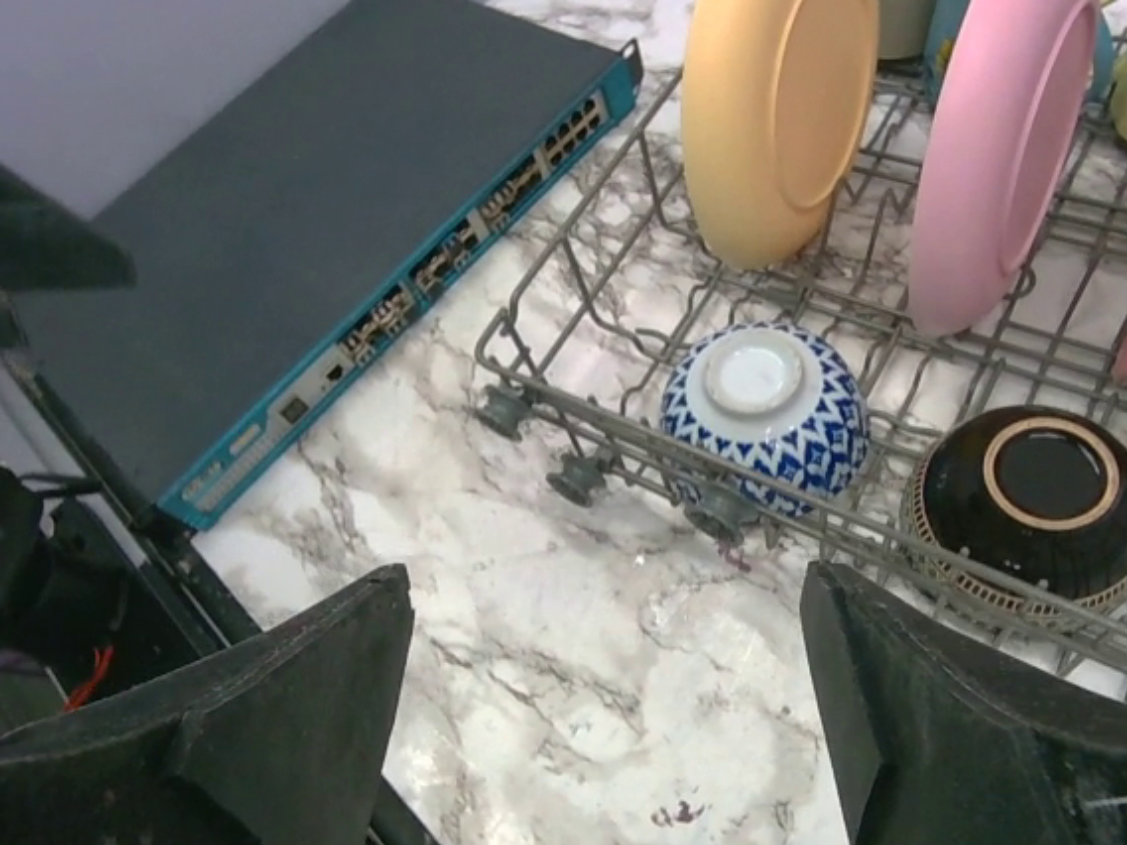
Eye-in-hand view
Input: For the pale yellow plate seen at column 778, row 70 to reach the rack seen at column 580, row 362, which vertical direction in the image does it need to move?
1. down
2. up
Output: 1.
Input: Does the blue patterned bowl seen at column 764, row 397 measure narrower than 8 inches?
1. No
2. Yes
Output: 2.
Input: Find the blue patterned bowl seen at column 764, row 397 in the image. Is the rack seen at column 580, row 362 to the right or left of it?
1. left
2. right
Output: 1.
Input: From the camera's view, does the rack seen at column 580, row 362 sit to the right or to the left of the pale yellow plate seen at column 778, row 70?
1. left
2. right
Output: 1.
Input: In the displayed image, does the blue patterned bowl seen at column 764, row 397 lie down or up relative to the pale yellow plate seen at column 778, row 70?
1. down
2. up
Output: 1.
